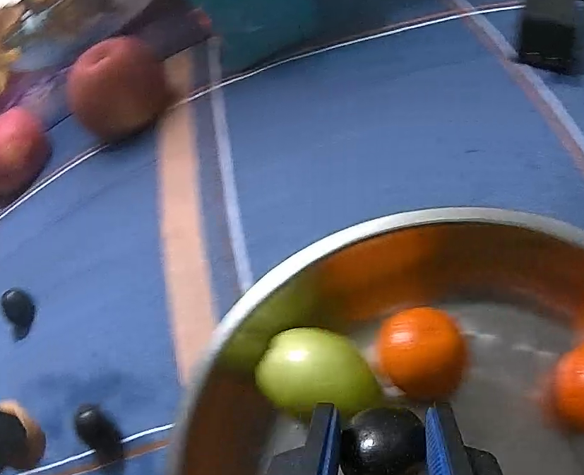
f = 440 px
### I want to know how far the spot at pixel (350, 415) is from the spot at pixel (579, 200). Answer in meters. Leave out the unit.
0.16

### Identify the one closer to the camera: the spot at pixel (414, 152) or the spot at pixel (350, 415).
spot at pixel (350, 415)

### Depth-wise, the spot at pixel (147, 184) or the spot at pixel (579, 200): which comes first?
spot at pixel (579, 200)

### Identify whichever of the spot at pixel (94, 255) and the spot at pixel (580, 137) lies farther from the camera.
spot at pixel (94, 255)

